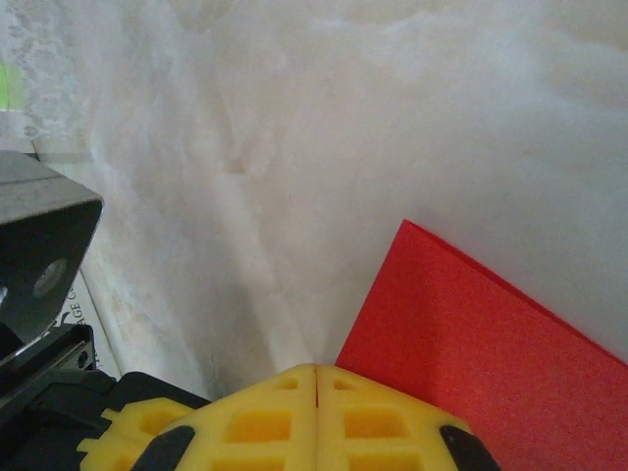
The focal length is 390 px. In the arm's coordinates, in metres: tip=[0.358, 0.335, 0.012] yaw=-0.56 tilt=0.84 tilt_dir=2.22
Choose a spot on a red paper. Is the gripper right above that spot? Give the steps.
Red paper: at (444, 333)
Going straight down, the gripper lands at: (326, 380)
Error right in the image ≈ 0.031 m
Error up in the image ≈ 0.023 m
Image right, in the arm's axes = (cos(yaw), sin(yaw)) = (cos(-0.56), sin(-0.56)) = (0.847, -0.531)
Image up, in the arm's axes = (-sin(yaw), cos(yaw)) = (0.531, 0.847)
Move = error right × image right + error up × image up = 0.031 × (0.847, -0.531) + 0.023 × (0.531, 0.847) = (0.038, 0.003) m
Target = tip + move = (0.358, 0.335) + (0.038, 0.003) = (0.396, 0.338) m
Distance to move = √(0.038² + 0.003²) = 0.038 m
Lined up (within 0.02 m)? 0.038 ≥ 0.02, so no
